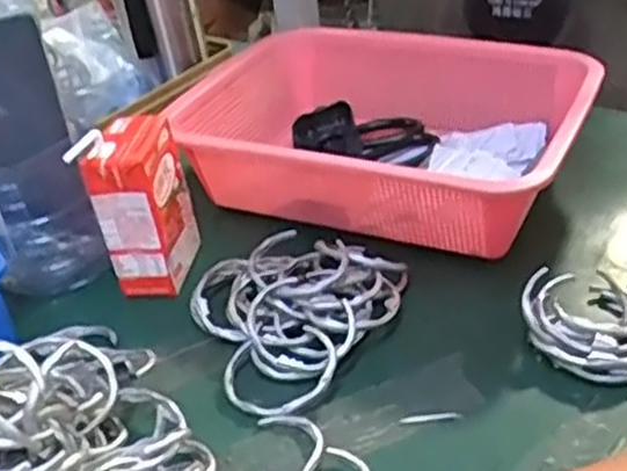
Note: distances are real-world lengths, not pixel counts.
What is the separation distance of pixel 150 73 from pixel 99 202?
26.3 cm

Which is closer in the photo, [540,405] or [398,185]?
[540,405]

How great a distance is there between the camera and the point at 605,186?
0.607 metres

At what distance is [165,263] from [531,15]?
1.252 ft

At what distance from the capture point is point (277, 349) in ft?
1.591

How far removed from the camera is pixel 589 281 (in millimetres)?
507

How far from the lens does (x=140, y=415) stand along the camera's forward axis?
1.528ft

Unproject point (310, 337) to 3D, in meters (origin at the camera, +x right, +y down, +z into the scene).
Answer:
(-0.002, 0.060, 0.481)

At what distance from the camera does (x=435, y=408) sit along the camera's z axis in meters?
0.448

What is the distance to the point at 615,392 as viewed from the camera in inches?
17.08

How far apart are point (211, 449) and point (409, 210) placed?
0.661ft

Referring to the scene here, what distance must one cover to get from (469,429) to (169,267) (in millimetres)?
234

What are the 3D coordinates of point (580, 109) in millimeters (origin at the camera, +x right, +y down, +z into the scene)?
(177, -84, 529)

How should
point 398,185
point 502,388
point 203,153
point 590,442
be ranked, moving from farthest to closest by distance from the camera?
point 203,153 > point 398,185 > point 502,388 > point 590,442

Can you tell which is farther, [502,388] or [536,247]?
[536,247]

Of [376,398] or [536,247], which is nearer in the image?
[376,398]

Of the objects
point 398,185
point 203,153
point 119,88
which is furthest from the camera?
point 119,88

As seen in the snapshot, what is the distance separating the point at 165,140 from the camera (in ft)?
1.773

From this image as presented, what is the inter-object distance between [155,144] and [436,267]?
204 mm

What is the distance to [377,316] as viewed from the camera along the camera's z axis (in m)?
0.501

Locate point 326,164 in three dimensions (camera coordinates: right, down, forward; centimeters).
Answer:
(0.8, -4.7, 53.0)

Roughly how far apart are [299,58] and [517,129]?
0.202 metres

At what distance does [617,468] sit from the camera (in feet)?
0.893
